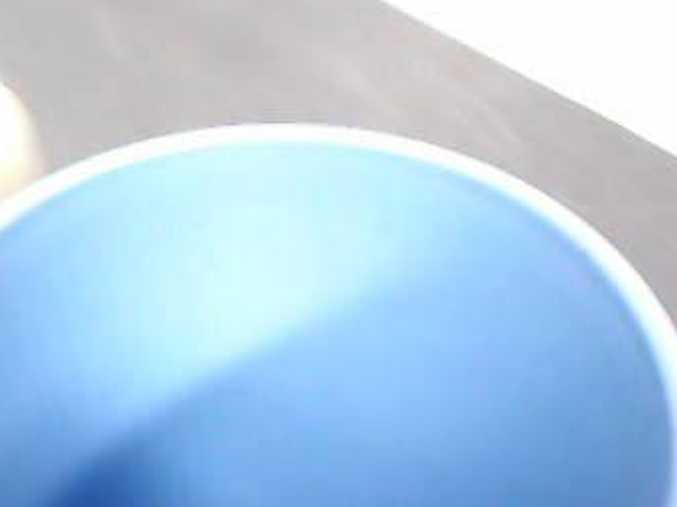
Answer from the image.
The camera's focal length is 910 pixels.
the blue cup at (283, 457) vs point (481, 303) nearer ... point (481, 303)
camera-to-point (364, 267) distance ... 4.6 inches
depth to point (627, 3) ... 27.0 inches
